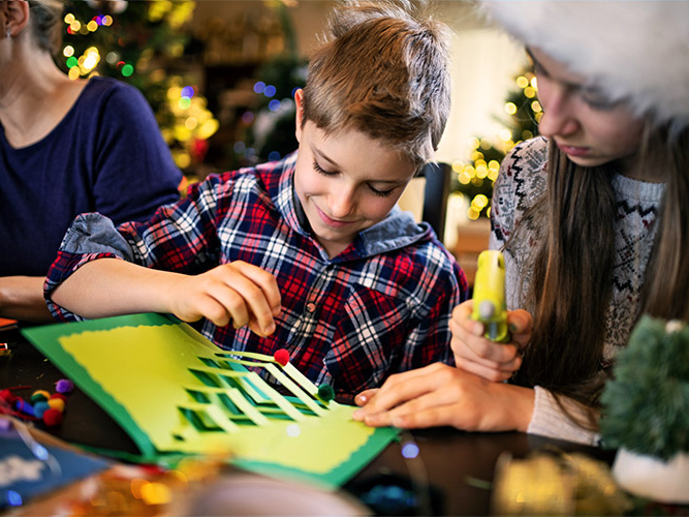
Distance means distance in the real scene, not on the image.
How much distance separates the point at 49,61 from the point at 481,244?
231 centimetres

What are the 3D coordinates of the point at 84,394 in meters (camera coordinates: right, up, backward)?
(-0.29, -0.15, -0.74)

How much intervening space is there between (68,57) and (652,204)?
2103 millimetres

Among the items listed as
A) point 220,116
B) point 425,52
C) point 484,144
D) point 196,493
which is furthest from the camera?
point 220,116

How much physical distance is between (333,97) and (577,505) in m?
0.73

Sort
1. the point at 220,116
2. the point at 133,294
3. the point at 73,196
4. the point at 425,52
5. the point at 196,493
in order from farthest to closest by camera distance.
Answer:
the point at 220,116
the point at 73,196
the point at 425,52
the point at 133,294
the point at 196,493

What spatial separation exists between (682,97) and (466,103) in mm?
3971

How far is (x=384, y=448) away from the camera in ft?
2.11

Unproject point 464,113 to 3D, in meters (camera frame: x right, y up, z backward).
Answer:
(0.82, 1.00, -4.51)

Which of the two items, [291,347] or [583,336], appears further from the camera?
[291,347]

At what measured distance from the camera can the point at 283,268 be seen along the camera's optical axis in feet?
3.90

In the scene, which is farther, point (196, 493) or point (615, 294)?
point (615, 294)

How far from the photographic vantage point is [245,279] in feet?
2.67

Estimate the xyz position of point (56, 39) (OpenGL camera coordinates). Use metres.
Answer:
(-0.66, 0.50, -1.52)

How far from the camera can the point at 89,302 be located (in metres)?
0.96

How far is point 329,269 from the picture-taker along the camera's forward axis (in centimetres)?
119

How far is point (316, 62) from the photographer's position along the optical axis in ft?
3.79

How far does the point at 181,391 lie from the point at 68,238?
0.45 meters

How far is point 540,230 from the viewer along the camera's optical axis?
1.04 m

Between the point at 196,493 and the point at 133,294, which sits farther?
the point at 133,294

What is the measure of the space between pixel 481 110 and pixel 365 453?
163 inches

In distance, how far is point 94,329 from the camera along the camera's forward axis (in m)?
0.70

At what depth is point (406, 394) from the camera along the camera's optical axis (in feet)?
2.40
